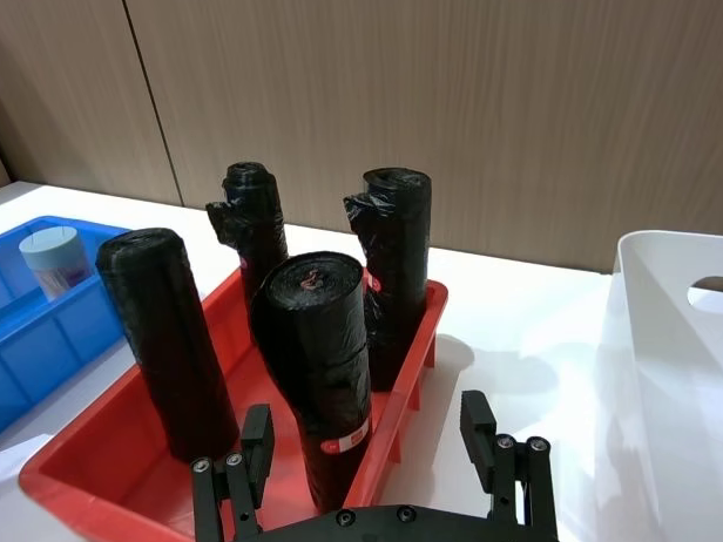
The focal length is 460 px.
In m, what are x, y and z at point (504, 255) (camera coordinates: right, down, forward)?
(0.159, -0.018, 0.518)

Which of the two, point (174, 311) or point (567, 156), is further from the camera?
point (567, 156)

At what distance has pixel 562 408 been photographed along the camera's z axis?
1.111 ft

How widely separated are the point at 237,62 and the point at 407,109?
8.22 inches

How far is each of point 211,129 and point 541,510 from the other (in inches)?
22.76

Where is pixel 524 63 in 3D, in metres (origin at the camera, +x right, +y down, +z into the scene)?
(0.145, -0.185, 0.409)

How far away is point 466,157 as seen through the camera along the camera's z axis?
18.75 inches

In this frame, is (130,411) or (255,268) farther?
(255,268)

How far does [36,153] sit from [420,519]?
2.907ft

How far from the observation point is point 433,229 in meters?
0.537

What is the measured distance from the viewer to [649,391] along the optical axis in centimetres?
34.7

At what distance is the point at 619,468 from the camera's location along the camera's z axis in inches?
8.91

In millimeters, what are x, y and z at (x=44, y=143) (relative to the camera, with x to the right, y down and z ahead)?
(-511, -205, 731)

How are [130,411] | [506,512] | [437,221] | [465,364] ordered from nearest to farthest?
[506,512] → [130,411] → [465,364] → [437,221]

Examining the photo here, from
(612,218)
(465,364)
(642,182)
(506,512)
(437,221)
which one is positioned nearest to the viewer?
(506,512)

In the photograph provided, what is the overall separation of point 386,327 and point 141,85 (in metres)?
0.491

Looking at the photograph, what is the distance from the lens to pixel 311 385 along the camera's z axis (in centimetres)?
21.1

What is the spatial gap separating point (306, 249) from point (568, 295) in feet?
0.964

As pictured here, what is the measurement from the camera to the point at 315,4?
45.5cm

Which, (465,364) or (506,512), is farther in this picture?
(465,364)

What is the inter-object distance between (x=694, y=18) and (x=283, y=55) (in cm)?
37.0

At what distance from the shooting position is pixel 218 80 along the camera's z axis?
0.545 m

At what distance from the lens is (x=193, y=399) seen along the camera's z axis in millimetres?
284
